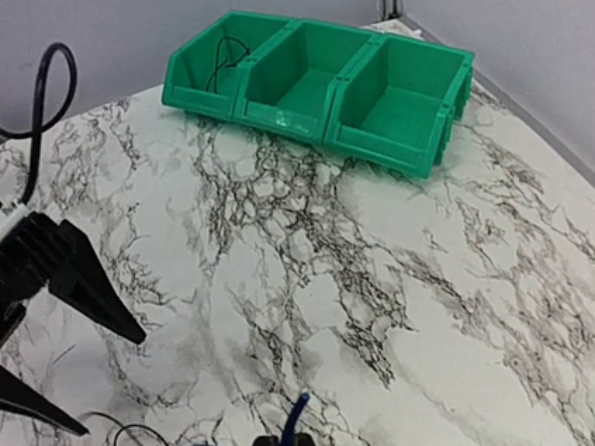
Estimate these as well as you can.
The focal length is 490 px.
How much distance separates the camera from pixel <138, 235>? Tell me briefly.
The depth of pixel <138, 235> is 500 millimeters.
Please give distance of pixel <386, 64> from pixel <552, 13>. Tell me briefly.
Pixel <386, 64> and pixel <552, 13> sit about 222 millimeters from each other.
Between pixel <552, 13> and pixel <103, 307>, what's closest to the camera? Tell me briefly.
Of pixel <552, 13> and pixel <103, 307>, the one in front from the camera's view is pixel <103, 307>.
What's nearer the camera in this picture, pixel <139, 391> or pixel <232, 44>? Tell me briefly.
Of pixel <232, 44> and pixel <139, 391>, the one nearer the lens is pixel <139, 391>.
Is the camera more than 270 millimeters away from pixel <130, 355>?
yes
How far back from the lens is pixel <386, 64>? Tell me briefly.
The camera is separated from pixel <386, 64> by 594 millimeters.
